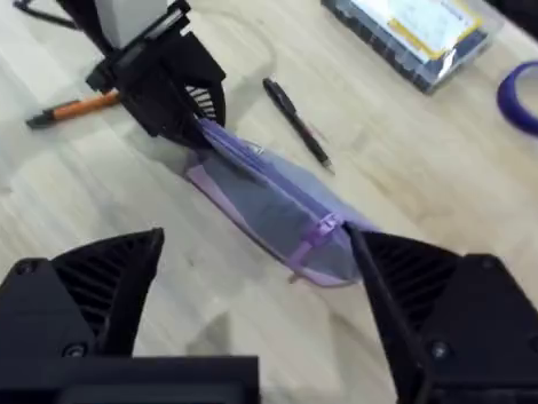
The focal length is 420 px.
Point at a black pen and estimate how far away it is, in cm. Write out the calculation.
Position in the image: (277, 95)
Endpoints: (266, 79), (332, 168)
Span in pixels = √((332 − 266)² + (168 − 79)²) = 111 px
Actual span ≈ 13.5 cm
Depth = focal length × actual span ÷ span in pixels = 420 × 13.5 ÷ 111 = 51.1 cm
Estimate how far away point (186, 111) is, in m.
0.39
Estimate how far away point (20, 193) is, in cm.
46.2
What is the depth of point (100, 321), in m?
0.12
